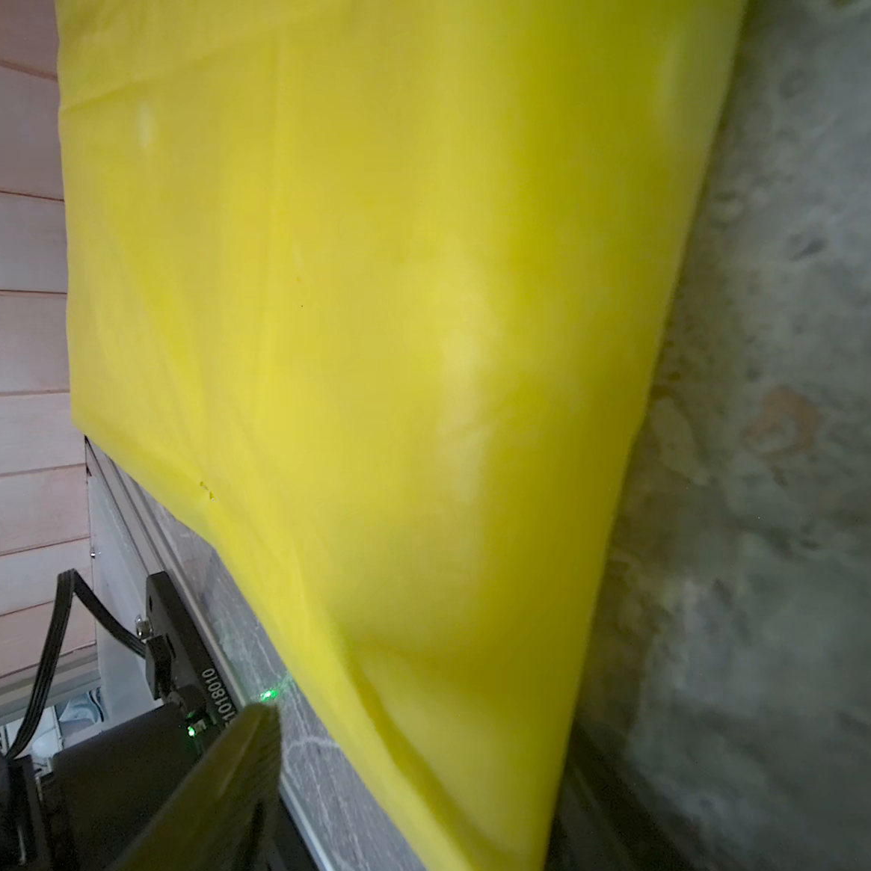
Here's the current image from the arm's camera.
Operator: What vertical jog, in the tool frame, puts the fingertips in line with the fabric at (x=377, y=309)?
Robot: Up: 7.1 cm.
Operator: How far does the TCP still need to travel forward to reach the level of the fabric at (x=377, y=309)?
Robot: About 1.2 cm.
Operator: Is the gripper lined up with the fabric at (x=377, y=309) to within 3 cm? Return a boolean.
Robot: False
